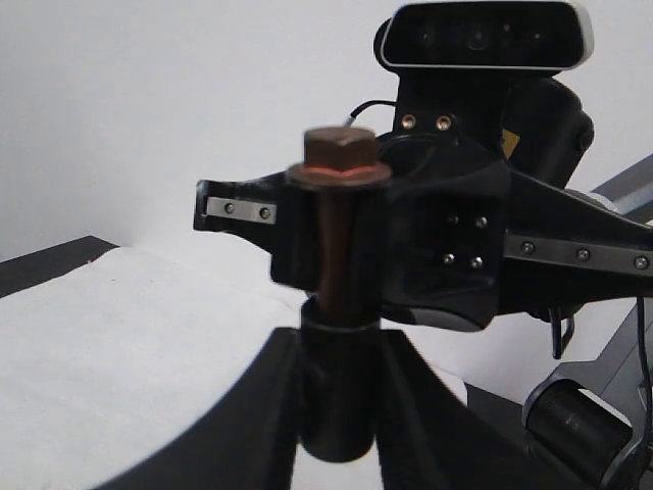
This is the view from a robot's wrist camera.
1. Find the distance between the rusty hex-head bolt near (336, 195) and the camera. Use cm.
9.2 centimetres
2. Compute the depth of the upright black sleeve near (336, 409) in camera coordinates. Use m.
0.104 metres
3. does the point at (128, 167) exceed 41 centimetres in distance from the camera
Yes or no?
yes
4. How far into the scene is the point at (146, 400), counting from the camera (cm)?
52.1 centimetres
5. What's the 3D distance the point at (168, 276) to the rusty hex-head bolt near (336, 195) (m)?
0.775 metres
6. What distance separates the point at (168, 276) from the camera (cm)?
81.7 centimetres
